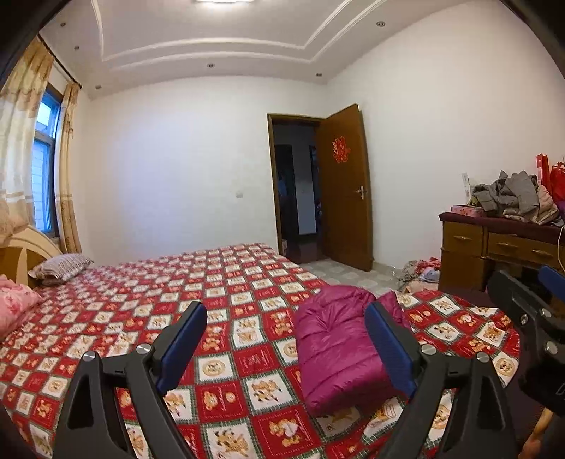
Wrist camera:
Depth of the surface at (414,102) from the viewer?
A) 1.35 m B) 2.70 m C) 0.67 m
A

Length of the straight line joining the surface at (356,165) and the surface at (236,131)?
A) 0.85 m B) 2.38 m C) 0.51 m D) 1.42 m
D

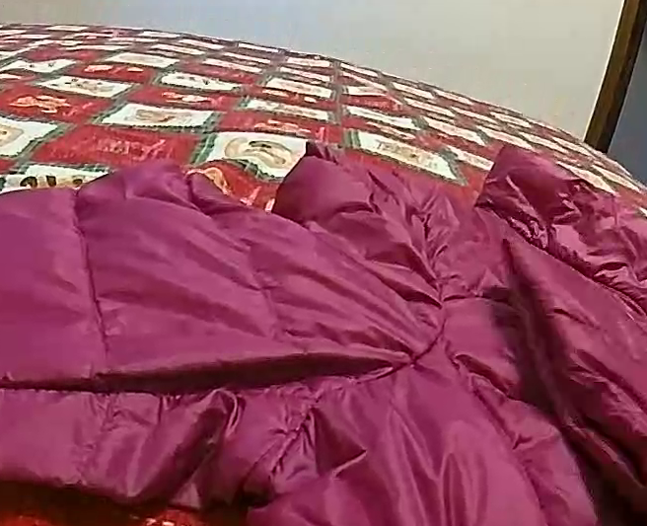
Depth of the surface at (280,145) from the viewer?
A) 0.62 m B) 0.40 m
B

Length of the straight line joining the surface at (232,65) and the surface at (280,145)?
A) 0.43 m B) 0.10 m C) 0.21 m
A

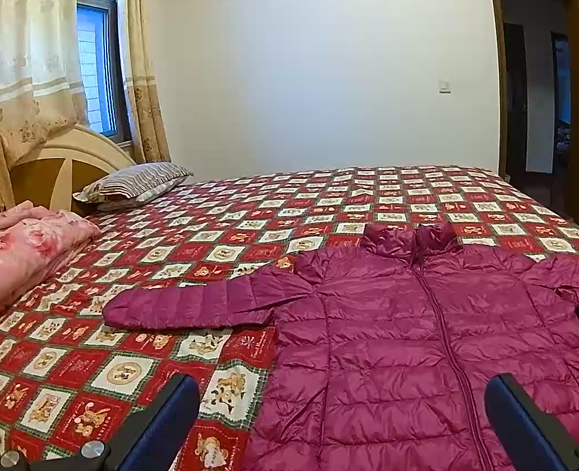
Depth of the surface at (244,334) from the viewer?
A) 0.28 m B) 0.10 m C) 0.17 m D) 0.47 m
D

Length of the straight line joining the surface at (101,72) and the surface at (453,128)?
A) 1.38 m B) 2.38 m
B

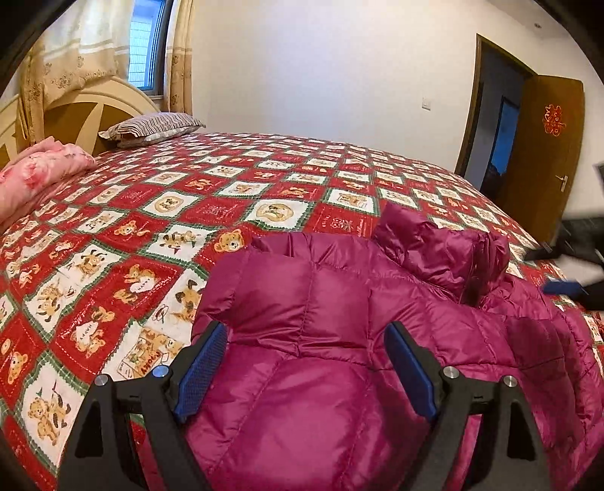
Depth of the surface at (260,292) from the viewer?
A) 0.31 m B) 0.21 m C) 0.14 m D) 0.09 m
C

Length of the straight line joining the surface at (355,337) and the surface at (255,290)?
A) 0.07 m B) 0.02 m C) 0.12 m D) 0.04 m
A

